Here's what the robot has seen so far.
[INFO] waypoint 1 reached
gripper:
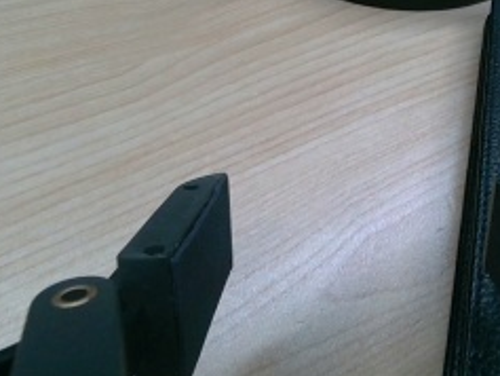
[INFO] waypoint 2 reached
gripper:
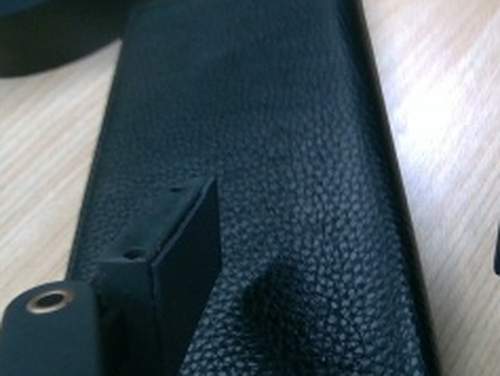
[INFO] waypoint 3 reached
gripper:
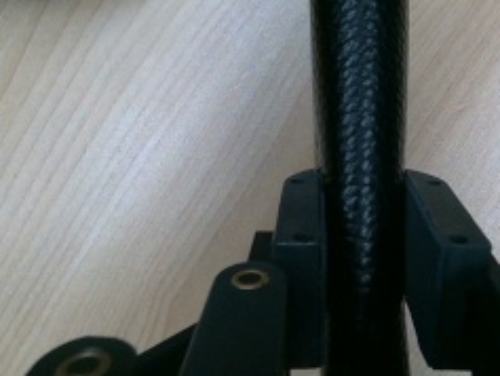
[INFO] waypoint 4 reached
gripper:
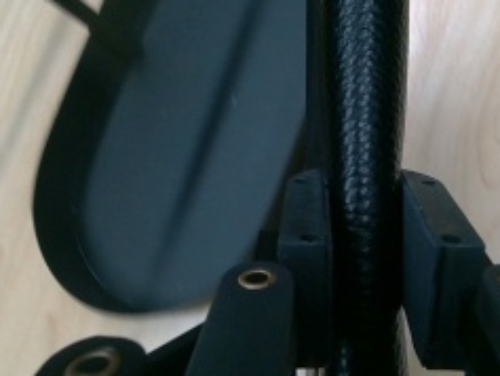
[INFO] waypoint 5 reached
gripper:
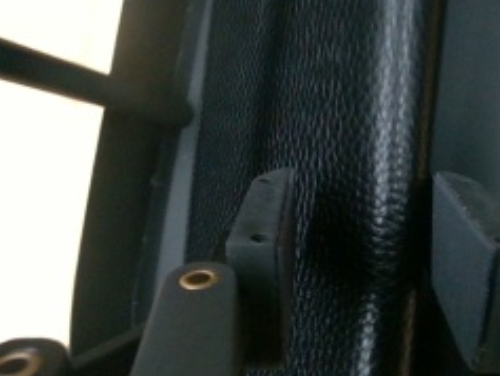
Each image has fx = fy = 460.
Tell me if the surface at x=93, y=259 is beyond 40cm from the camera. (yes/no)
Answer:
No.
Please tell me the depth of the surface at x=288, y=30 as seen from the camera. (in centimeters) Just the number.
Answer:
13.6
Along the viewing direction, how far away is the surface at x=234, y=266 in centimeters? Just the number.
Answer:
7.6
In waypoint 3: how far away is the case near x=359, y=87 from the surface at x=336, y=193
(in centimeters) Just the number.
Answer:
2.3
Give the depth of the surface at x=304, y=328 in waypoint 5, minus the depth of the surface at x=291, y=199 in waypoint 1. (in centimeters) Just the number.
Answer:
-4.0
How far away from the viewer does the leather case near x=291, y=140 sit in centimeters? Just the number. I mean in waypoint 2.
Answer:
13.4
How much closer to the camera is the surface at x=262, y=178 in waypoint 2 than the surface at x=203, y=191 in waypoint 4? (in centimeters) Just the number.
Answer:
14.4
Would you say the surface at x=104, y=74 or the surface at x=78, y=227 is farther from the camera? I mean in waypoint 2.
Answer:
surface at x=104, y=74
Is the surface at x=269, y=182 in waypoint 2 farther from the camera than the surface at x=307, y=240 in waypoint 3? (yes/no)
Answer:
Yes.
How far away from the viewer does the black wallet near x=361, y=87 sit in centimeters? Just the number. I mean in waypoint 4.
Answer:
9.5
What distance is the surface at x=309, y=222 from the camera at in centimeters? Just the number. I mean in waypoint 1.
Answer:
14.7
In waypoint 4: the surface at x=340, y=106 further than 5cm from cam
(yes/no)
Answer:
Yes.
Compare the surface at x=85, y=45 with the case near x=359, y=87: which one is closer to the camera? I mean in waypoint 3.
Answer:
case near x=359, y=87
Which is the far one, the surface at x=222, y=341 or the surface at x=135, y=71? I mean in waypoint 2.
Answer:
surface at x=135, y=71
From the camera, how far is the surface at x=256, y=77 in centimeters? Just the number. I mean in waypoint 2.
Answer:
15.3
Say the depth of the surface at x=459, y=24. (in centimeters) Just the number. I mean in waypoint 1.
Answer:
20.9
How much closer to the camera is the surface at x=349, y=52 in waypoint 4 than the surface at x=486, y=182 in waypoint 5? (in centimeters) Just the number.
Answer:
2.8
